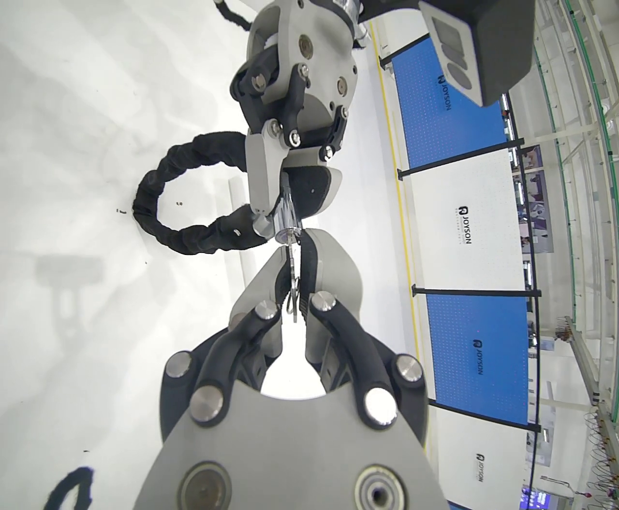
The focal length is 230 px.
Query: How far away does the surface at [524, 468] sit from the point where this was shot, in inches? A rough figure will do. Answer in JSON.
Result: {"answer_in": 86}
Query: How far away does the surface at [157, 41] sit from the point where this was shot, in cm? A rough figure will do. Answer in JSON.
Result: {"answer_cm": 36}
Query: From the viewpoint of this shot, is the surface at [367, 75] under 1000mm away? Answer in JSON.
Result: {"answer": false}
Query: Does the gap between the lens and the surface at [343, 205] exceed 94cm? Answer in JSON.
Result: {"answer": true}
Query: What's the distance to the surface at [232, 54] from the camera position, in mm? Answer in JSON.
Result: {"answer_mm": 461}
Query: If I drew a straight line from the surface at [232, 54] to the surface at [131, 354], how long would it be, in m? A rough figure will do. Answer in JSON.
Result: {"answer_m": 0.58}
